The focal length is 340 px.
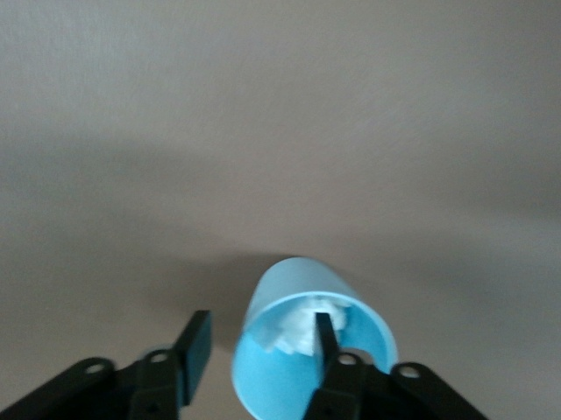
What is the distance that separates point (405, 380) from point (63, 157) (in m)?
0.222

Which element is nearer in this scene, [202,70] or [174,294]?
[202,70]

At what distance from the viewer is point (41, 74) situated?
201mm

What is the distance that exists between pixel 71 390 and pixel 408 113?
8.48 inches

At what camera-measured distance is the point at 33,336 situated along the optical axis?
9.10 inches

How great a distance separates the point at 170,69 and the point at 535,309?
297 mm

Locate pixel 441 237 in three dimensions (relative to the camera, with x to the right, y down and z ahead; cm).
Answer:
(10.7, 1.6, 23.0)

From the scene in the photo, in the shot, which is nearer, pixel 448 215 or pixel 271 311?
pixel 271 311

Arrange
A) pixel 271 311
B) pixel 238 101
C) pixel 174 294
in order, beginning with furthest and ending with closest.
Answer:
pixel 174 294
pixel 238 101
pixel 271 311

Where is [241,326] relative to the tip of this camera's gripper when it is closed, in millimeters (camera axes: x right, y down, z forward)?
(-19, 17, 72)

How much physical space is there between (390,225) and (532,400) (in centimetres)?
18.1

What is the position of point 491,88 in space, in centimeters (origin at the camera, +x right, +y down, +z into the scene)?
(13.2, -7.9, 21.3)

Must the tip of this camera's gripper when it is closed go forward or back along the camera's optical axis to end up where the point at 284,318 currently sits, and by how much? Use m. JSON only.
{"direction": "forward", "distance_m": 0.024}

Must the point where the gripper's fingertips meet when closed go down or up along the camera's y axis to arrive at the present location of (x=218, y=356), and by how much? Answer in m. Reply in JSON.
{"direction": "down", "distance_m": 0.039}

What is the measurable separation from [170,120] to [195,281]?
0.347 ft

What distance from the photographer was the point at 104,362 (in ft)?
0.372

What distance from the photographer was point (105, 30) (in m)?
0.197

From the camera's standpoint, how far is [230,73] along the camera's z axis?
205mm

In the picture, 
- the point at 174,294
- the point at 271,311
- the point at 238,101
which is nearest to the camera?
the point at 271,311

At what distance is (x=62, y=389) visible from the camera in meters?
0.099

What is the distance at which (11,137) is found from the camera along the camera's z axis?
20.6cm

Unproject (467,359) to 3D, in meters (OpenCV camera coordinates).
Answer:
(0.136, 0.107, 0.248)

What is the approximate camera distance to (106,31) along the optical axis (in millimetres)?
198

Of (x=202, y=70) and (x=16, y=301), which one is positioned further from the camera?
(x=16, y=301)

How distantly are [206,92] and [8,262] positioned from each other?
0.171m

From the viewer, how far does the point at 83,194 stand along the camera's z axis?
21.5cm

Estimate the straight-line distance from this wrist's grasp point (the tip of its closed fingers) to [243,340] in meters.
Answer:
0.010
